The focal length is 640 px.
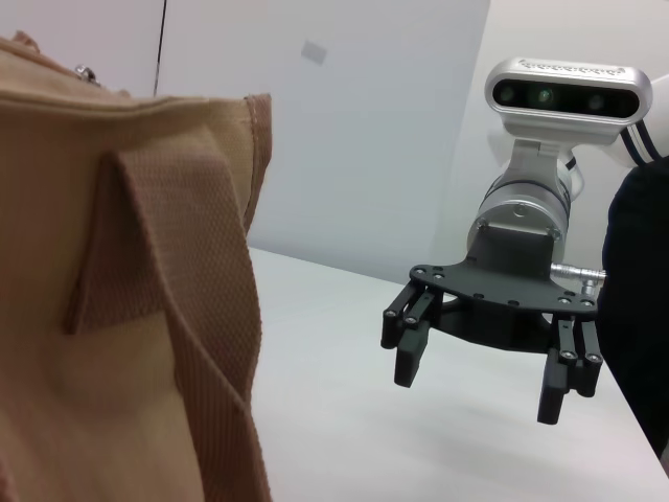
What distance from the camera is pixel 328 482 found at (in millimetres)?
388

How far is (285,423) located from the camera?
44.4 cm

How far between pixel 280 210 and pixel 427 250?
0.212 meters

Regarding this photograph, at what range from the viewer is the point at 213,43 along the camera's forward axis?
2.755ft

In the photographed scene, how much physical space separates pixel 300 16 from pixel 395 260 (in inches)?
13.68

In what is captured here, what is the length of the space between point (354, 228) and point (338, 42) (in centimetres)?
24.7

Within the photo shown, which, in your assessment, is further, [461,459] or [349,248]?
[349,248]

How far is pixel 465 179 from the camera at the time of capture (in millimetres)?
1352

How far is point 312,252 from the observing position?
2.970ft

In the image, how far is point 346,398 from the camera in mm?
498

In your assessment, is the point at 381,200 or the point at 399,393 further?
the point at 381,200

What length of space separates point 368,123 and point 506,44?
2.264ft

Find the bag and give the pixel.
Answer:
(116, 315)

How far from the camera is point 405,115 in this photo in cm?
83.8

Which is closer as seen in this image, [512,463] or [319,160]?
[512,463]

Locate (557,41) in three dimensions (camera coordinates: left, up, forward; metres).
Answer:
(-0.492, 0.455, 1.376)

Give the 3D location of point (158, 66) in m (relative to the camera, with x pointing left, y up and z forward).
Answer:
(0.226, 0.251, 0.857)

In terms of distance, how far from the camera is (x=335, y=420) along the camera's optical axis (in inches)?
18.17
